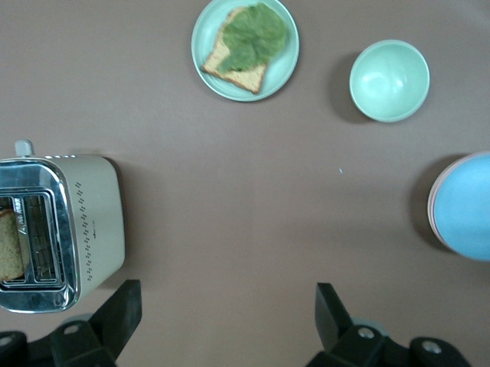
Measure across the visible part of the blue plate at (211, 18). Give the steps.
Actual span ≈ 20.1 cm
Edges: (191, 50), (298, 50)
Span in the image = 298 - 191 = 107 px
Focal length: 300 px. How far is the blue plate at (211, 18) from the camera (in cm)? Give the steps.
Distance = focal length × actual span / span in the image = 300 × 20.1 / 107 = 56.4 cm
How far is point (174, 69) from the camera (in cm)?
58.3
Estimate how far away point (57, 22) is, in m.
0.588
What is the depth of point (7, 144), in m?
0.627
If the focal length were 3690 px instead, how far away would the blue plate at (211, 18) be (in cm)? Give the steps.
Distance = focal length × actual span / span in the image = 3690 × 20.1 / 107 = 693.2 cm
